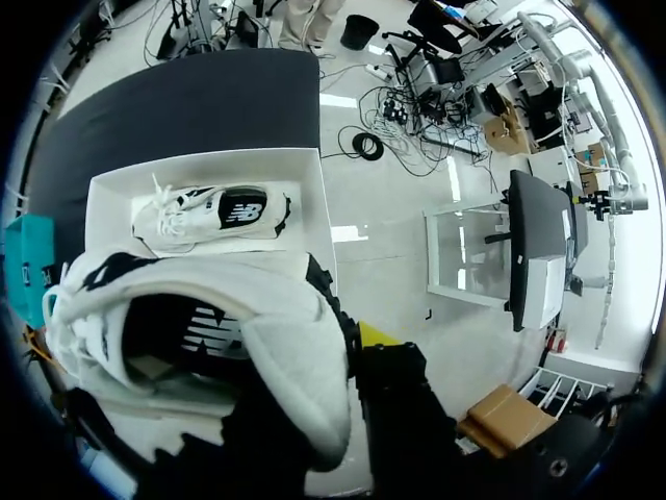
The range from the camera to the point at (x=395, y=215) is 52.7 inches.
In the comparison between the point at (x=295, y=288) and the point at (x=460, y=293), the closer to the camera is the point at (x=295, y=288).
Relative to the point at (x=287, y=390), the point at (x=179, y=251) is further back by 10.1 inches.
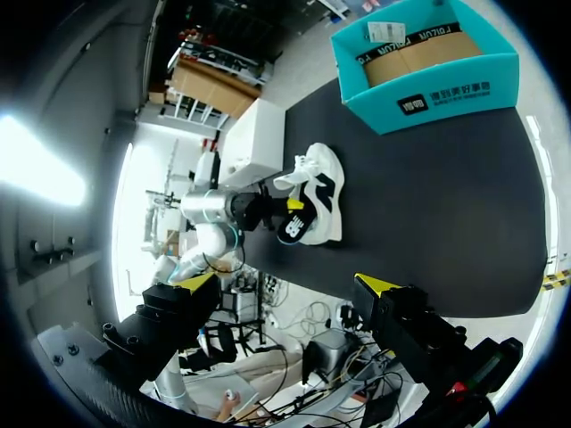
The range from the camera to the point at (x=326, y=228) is 17.9 inches.
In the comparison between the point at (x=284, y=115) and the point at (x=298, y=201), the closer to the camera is the point at (x=298, y=201).
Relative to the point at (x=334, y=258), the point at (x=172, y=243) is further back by 127.3 inches.
